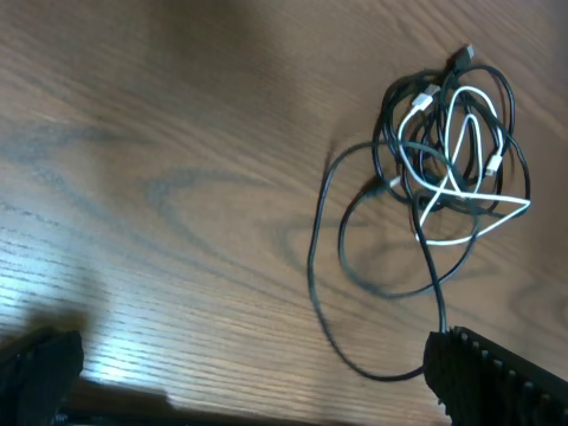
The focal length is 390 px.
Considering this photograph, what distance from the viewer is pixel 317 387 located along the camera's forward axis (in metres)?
0.37

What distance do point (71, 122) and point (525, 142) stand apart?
0.48 m

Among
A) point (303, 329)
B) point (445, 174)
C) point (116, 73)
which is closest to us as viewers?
point (116, 73)

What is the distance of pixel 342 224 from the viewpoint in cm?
36.3

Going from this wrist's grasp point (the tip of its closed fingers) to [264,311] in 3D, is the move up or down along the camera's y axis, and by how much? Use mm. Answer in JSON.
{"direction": "down", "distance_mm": 52}

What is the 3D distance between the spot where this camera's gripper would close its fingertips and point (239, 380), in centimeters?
26.1

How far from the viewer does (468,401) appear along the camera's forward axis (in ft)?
0.27

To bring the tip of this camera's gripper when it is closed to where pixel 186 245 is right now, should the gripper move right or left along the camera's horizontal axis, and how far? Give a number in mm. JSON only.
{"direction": "left", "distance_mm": 69}

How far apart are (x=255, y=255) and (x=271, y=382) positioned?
119mm

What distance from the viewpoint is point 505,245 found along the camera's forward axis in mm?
470

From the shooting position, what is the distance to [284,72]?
326 mm

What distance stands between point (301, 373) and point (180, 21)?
316 millimetres

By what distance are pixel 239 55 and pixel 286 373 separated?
0.28m

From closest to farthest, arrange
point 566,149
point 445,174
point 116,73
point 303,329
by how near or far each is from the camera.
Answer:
point 116,73 → point 303,329 → point 445,174 → point 566,149

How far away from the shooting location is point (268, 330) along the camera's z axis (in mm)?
337

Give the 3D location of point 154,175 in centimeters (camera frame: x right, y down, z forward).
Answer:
(-9.8, -2.8, 28.4)

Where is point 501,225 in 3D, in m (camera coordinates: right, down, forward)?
(0.251, 0.014, 0.464)

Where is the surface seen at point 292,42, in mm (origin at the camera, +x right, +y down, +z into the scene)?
(7, -145, 327)

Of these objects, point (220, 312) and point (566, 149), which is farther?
point (566, 149)

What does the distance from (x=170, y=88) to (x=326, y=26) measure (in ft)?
0.49

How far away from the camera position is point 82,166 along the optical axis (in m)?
0.26

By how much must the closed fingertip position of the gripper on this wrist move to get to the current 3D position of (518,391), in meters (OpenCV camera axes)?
(0.049, -0.003, -0.026)

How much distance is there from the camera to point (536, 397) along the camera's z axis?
6.6 centimetres

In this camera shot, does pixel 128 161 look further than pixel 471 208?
No

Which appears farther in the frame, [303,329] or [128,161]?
[303,329]

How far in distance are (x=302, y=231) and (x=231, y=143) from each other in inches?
3.92

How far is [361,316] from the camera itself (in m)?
0.38
